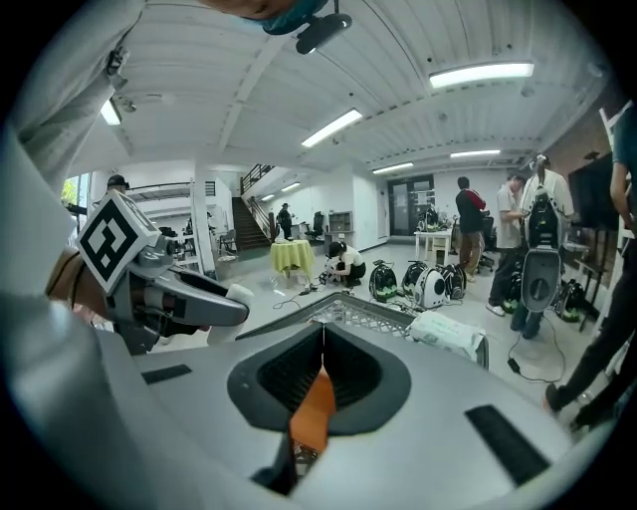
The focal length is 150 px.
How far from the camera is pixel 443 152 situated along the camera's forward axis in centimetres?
283.7

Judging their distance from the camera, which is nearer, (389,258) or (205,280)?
(205,280)

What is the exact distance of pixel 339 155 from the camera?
392.2 centimetres

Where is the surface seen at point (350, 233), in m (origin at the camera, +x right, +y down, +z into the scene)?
(0.867, -0.519, 4.585)

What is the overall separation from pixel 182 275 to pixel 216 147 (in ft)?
13.249

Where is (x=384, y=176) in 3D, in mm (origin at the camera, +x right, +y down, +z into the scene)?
(2425, -2884, 5330)

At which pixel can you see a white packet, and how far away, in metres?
[447,335], 0.290 metres

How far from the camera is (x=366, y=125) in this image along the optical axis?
2.282 m

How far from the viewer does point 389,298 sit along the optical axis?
1803 millimetres

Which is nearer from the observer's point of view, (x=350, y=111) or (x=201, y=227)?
(x=350, y=111)

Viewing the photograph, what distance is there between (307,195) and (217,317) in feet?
19.368

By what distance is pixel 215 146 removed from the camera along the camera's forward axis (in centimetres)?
256.2

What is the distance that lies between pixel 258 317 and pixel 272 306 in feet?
0.832

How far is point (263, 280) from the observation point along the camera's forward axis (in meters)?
2.860

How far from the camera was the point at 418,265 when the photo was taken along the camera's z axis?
1.828m

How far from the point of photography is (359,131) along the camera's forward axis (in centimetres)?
242.9

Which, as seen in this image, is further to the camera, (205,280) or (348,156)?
(348,156)

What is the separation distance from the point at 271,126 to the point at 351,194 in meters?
2.863
